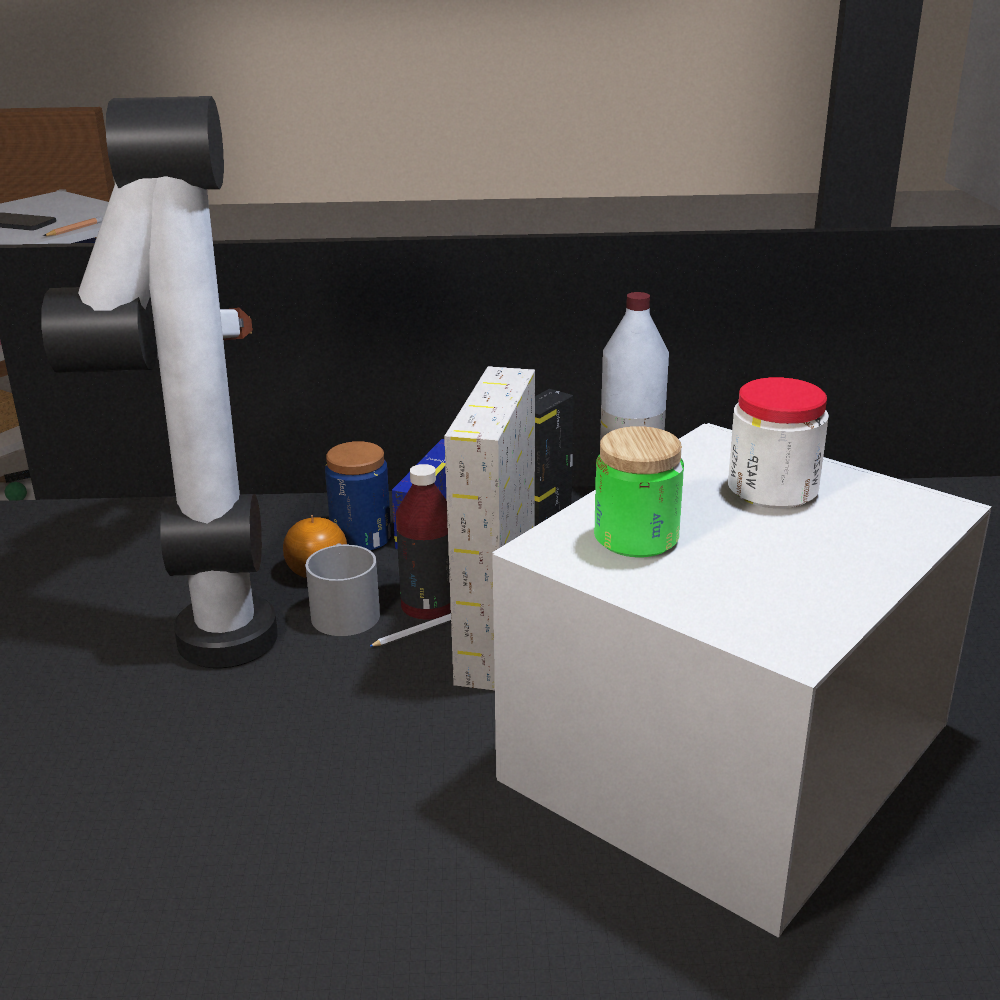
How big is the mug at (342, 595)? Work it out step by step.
Real size ~ 11.5 cm
Opposite edges: (339, 544), (346, 635)
Size in pixels = sqrt((346 - 339)**2 + (635 - 544)**2) = 91 px
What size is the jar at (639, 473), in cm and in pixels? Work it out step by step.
Real size ~ 11.5 cm
Opposite edges: (636, 556), (641, 426)
Size in pixels = sqrt((641 - 636)**2 + (556 - 426)**2) = 130 px
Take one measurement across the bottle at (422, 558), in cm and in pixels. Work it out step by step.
Real size ~ 19.2 cm
Opposite edges: (419, 465), (425, 618)
Size in pixels = sqrt((425 - 419)**2 + (618 - 465)**2) = 153 px
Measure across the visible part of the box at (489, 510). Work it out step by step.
Real size ~ 35.7 cm
Opposite edges: (489, 367), (489, 689)
Size in pixels = 689 - 367 = 322 px
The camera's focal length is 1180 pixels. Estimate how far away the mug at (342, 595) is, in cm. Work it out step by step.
Distance from the camera = focal length * real size / size in pixels = 1180 * 11.5 / 91 = 149.1 cm
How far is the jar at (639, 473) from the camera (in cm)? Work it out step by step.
Distance from the camera = focal length * real size / size in pixels = 1180 * 11.5 / 130 = 104.4 cm
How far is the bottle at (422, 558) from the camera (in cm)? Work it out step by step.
Distance from the camera = focal length * real size / size in pixels = 1180 * 19.2 / 153 = 148.1 cm
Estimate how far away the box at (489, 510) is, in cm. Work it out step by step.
Distance from the camera = focal length * real size / size in pixels = 1180 * 35.7 / 322 = 130.8 cm
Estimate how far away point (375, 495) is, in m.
1.54
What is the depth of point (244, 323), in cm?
145.0
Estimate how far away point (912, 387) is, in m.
2.04
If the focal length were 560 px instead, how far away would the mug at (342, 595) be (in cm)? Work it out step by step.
Distance from the camera = focal length * real size / size in pixels = 560 * 11.5 / 91 = 70.8 cm
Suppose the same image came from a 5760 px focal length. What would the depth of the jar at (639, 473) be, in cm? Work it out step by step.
Distance from the camera = focal length * real size / size in pixels = 5760 * 11.5 / 130 = 509.5 cm
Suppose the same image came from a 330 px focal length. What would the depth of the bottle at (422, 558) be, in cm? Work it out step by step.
Distance from the camera = focal length * real size / size in pixels = 330 * 19.2 / 153 = 41.4 cm
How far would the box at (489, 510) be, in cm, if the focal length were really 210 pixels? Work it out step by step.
Distance from the camera = focal length * real size / size in pixels = 210 * 35.7 / 322 = 23.3 cm
